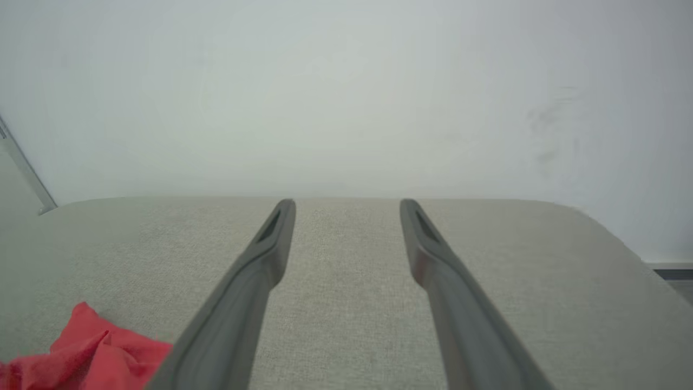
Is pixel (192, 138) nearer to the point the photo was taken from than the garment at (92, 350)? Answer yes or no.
No
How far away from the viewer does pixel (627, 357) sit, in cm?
21.8 cm
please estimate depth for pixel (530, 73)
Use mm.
499 mm
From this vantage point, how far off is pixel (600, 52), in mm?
464 mm
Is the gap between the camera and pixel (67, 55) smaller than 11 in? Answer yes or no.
No
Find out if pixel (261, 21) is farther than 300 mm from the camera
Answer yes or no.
Yes
